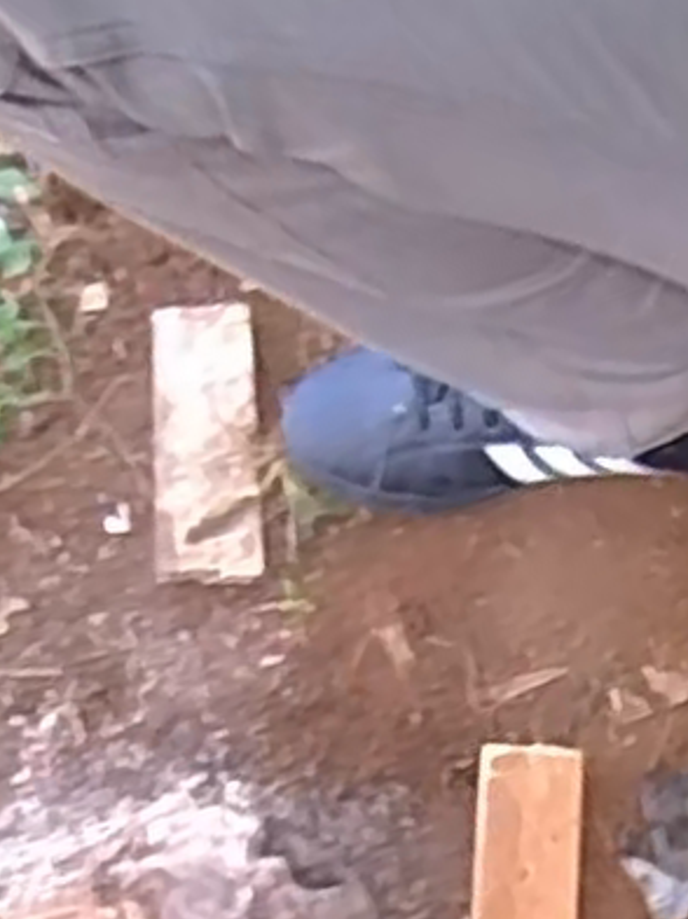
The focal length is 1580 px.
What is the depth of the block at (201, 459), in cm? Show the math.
Edge pixels: (206, 304), (212, 585)
Actual size ≈ 14.5 cm
Size in pixels = √((212 - 206)² + (585 - 304)²) = 281 px
Depth = focal length · actual size / size in pixels = 1580 · 14.5 / 281 = 81.5 cm
